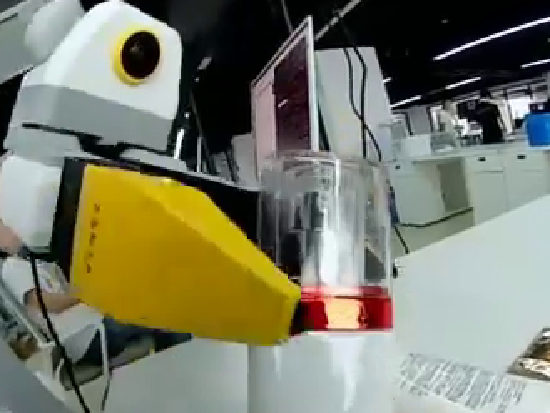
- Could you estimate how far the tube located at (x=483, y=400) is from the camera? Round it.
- 6 in or so.
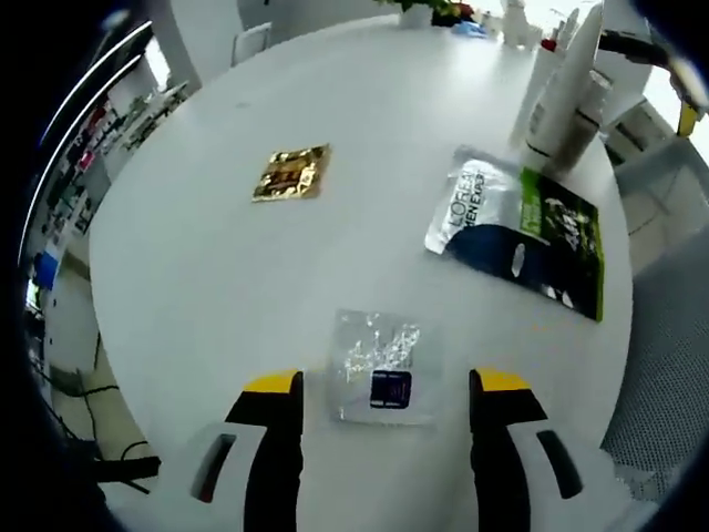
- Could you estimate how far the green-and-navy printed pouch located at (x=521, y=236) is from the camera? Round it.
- 6 in or so.
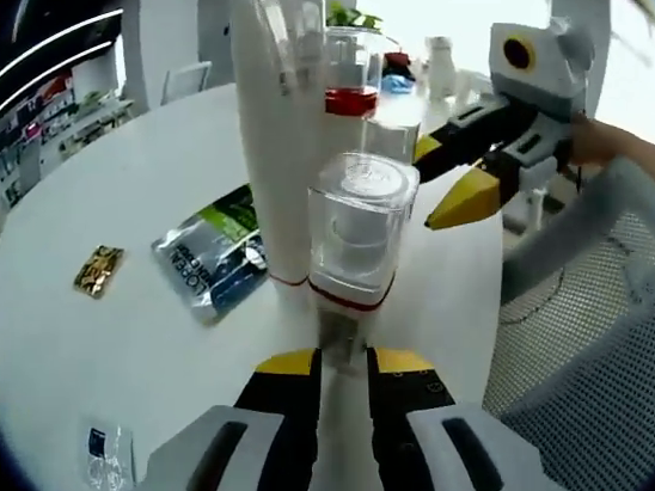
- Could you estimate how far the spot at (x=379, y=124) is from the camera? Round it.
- 4 in or so.
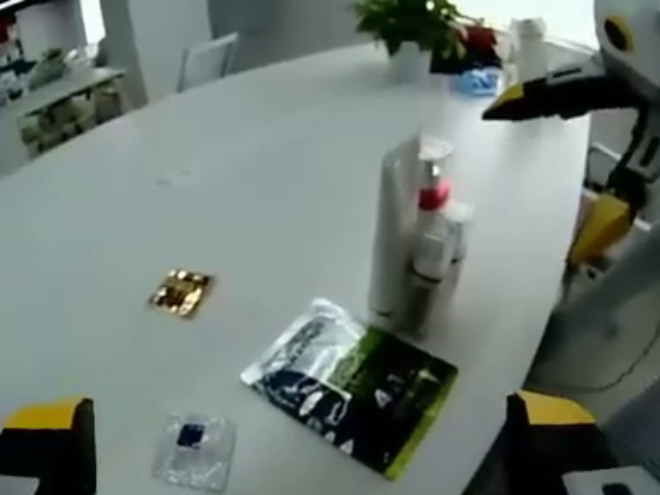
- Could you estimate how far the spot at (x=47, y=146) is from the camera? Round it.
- 118 in or so.
